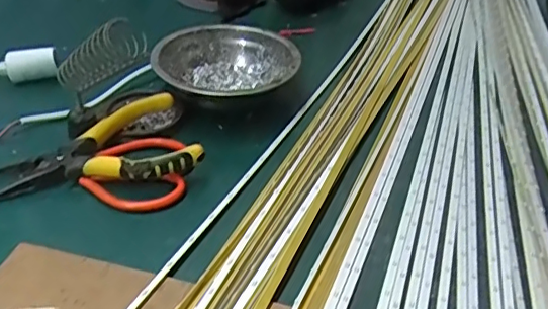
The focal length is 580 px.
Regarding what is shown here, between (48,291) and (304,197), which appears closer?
(48,291)

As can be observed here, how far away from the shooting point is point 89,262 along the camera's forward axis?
1.188ft

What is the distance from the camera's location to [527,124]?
463 mm

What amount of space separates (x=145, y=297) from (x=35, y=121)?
0.678ft

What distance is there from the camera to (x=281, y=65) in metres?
0.53

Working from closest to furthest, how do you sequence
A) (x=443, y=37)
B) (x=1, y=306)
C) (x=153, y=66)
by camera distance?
(x=1, y=306) → (x=153, y=66) → (x=443, y=37)

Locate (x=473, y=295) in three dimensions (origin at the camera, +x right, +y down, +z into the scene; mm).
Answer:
(119, 84, 347)

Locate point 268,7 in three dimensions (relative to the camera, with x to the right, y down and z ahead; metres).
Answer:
(-0.006, -0.168, 0.668)

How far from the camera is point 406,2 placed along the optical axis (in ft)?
2.27

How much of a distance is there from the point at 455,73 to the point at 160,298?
0.36 metres

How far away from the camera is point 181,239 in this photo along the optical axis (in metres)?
0.38

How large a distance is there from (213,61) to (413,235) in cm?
26.4

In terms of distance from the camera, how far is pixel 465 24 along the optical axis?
2.047ft

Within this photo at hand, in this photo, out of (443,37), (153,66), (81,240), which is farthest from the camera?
(443,37)

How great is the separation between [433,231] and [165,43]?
0.926ft

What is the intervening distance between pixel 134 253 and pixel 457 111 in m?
0.29

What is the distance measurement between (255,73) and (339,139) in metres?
0.12

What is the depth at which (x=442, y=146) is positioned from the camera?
1.521 feet

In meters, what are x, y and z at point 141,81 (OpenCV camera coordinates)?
(-0.113, -0.062, 0.494)

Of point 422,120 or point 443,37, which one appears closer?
point 422,120

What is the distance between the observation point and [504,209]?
0.40m

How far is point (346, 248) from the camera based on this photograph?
375 mm
